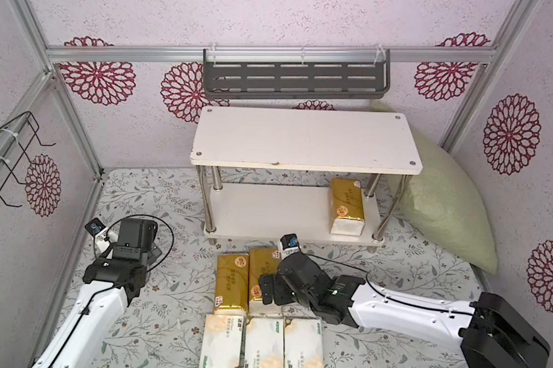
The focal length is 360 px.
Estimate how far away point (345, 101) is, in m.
1.103
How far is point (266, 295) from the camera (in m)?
0.776
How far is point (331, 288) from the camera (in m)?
0.648
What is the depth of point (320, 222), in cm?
101.7
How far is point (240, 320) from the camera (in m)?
0.849
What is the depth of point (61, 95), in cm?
102.3
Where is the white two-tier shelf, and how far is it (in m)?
(382, 141), 0.813 m
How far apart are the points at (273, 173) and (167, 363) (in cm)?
68.0
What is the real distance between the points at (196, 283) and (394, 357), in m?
0.521
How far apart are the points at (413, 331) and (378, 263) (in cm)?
49.4
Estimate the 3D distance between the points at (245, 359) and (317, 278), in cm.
28.5
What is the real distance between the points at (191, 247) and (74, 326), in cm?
57.0
